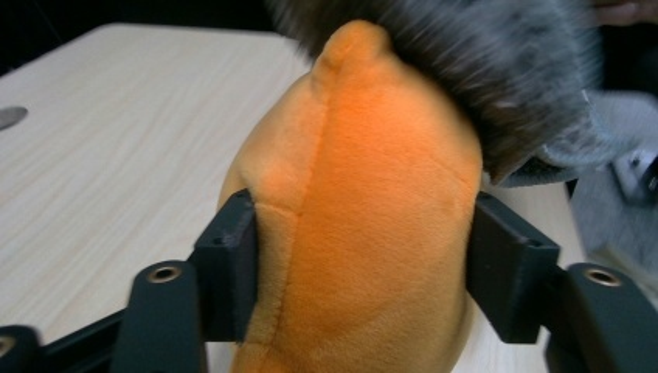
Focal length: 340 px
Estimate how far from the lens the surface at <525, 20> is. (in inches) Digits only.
3.6
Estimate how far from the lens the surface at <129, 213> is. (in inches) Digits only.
9.6
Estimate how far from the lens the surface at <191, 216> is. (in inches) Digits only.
9.4
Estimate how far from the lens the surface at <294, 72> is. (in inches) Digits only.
15.1
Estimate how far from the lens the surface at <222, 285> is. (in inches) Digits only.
2.7
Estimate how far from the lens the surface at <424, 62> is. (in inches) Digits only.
3.4
